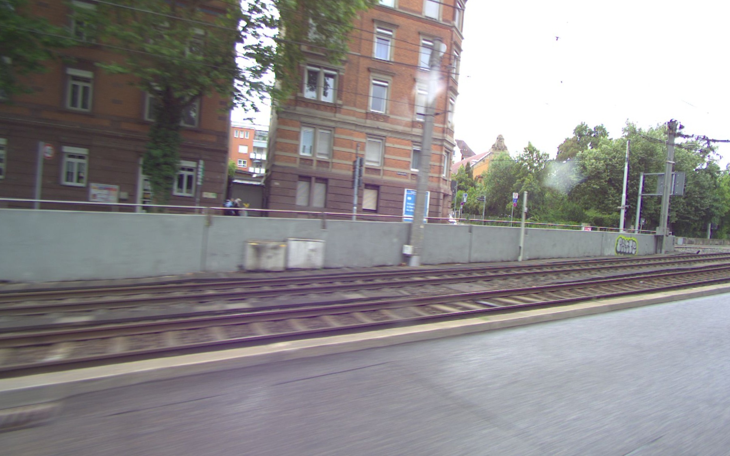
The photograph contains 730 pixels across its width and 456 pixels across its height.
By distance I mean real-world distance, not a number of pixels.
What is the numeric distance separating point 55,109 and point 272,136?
1102 cm

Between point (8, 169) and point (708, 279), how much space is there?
3027cm

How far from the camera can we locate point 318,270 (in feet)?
39.2

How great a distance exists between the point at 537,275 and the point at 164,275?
1093 centimetres

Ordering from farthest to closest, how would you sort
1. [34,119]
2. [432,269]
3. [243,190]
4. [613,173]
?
[613,173]
[243,190]
[34,119]
[432,269]

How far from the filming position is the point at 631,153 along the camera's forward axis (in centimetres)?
4503

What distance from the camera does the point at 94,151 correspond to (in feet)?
70.2

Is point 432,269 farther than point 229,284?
Yes

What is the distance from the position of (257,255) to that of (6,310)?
5.60 meters

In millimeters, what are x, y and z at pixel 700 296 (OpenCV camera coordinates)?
(7769, 1533, 9099)

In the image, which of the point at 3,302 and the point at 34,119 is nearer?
the point at 3,302

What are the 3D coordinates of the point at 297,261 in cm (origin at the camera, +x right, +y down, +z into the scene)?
(-203, 98, 1215)

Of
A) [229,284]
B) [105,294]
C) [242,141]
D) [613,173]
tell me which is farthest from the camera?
[242,141]

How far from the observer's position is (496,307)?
790 centimetres

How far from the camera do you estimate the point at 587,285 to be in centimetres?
1158

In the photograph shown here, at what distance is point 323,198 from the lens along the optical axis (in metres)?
25.6

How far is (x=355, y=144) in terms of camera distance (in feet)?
85.5

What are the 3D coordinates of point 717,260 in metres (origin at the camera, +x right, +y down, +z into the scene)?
(17.27, 1.54, 19.24)

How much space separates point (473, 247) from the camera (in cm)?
1615

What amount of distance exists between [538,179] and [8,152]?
48932 millimetres

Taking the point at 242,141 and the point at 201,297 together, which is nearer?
the point at 201,297

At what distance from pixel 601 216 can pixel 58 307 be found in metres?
57.7

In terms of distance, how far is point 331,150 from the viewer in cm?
2540
